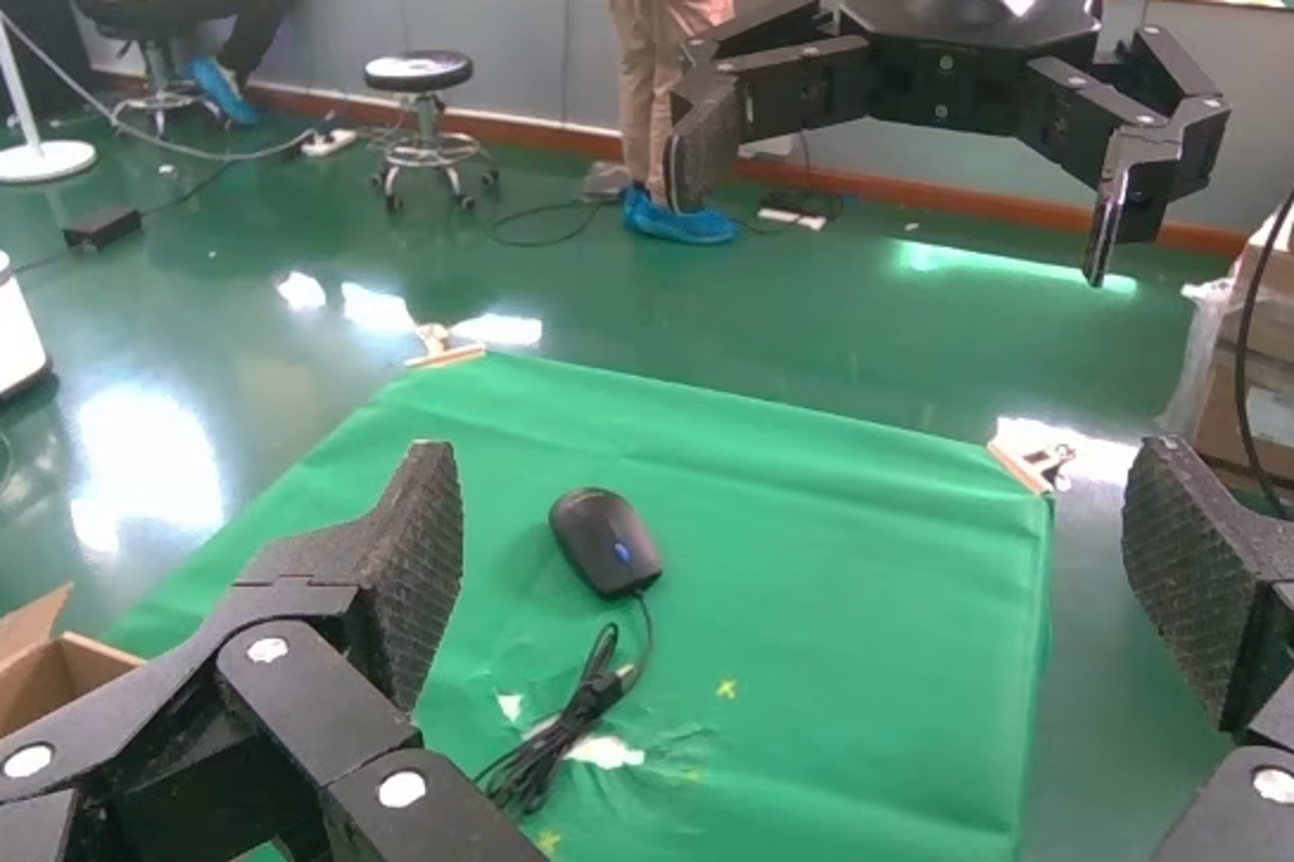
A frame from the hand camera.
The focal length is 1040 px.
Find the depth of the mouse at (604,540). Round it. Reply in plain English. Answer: The camera is separated from the mouse at (604,540) by 28 in.
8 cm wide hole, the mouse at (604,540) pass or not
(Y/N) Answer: Y
